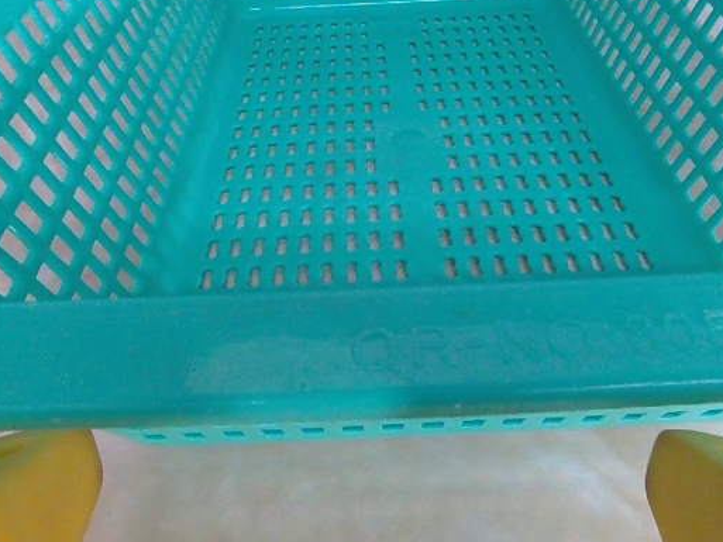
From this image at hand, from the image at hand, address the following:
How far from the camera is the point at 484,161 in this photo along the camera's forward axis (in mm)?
239

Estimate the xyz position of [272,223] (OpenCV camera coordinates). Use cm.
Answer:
(-3.5, -1.9, 22.1)

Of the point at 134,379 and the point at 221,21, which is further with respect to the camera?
the point at 221,21

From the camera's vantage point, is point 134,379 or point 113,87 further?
point 113,87

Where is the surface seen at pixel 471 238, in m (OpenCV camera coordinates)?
(0.043, -0.013, 0.214)

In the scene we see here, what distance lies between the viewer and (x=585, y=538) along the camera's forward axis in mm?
147

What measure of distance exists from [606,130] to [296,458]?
0.637 feet

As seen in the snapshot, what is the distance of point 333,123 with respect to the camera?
264mm

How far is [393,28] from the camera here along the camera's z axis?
12.48 inches

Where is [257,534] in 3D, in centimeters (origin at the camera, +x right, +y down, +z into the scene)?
(-2.8, 7.1, 15.2)

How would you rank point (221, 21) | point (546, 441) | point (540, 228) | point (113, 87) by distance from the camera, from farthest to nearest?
point (221, 21)
point (540, 228)
point (113, 87)
point (546, 441)

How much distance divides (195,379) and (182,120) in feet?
0.634

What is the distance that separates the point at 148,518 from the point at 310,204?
4.94 inches

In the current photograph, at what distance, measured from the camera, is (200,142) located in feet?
0.811

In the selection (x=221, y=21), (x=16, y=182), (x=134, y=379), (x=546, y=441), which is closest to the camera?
(x=134, y=379)

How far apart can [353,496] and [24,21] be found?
16.4 cm

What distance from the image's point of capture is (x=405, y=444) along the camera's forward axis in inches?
6.54

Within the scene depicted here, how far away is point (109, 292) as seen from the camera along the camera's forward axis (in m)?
0.172

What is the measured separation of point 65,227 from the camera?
0.158m

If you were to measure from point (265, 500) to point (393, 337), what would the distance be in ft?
0.350

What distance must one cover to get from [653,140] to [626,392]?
0.656 feet

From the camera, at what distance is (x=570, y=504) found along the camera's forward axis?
15.3 centimetres

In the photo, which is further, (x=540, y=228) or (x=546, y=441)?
(x=540, y=228)
